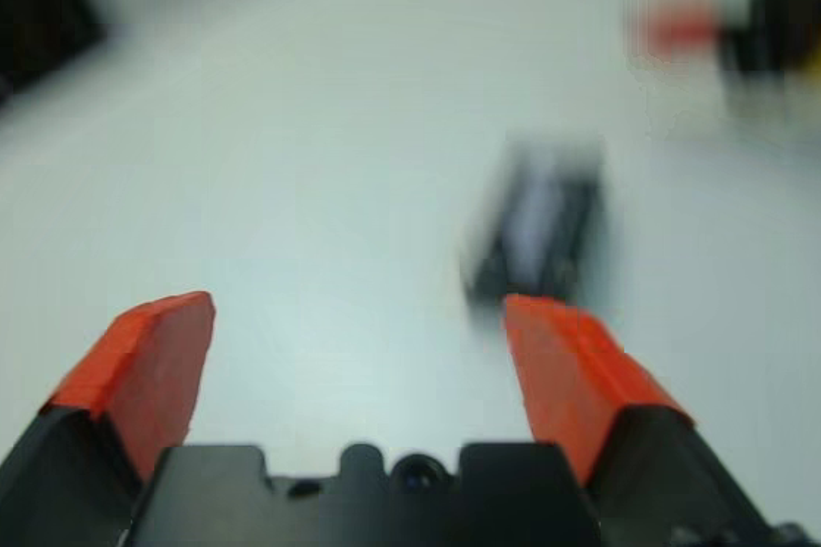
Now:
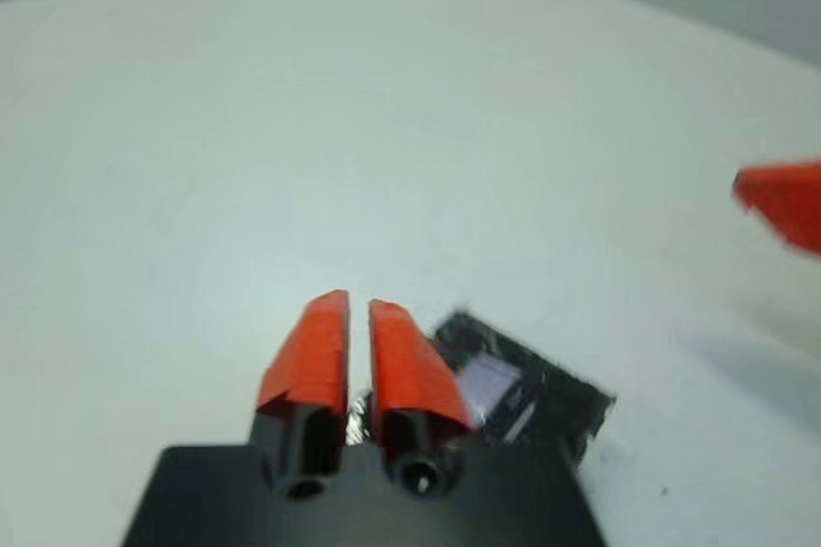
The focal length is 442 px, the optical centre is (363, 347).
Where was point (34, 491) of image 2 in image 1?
[340, 304]
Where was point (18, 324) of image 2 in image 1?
[266, 254]
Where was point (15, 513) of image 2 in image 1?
[338, 313]
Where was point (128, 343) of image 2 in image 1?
[332, 241]
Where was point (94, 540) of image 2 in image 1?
[385, 308]
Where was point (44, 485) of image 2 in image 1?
[343, 300]
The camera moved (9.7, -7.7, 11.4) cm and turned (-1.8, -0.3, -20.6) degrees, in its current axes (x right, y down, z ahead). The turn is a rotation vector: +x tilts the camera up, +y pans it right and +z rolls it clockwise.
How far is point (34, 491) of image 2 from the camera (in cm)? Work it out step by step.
In image 1: (340, 304)
Lens distortion: small
Corrected for the turn = (340, 304) rotated by (1.8, 0.3, 20.6) degrees = (361, 285)
Shift in x = 361 − 34 = 327 px
Pixels from centre = 361 − 363 = -2 px
Depth = (focal length × move right − pixels from centre × move ahead) ÷ shift = (442 × 9.7 − (-2) × 11.4) ÷ 327 = (4287.4 − (-22.8)) ÷ 327 = 4310.2 ÷ 327 = 13.2 cm
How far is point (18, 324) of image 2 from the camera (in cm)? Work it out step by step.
In image 1: (266, 254)
Lens distortion: small
Corrected for the turn = (266, 254) rotated by (1.8, 0.3, 20.6) degrees = (309, 212)
Shift in x = 309 − 18 = 291 px
Pixels from centre = 309 − 363 = -54 px
Depth = (focal length × move right − pixels from centre × move ahead) ÷ shift = (442 × 9.7 − (-54) × 11.4) ÷ 291 = (4287.4 − (-615.6)) ÷ 291 = 4903 ÷ 291 = 16.8 cm
